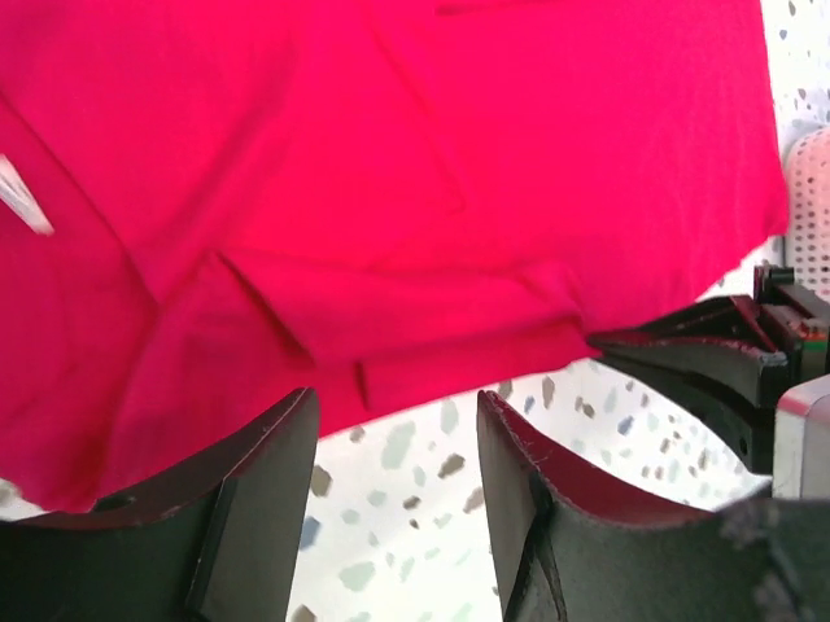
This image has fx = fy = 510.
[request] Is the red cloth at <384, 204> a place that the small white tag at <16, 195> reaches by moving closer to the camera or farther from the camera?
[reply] farther
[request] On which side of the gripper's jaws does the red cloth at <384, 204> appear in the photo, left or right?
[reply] left
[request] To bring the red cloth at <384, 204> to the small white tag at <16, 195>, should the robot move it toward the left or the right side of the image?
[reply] left
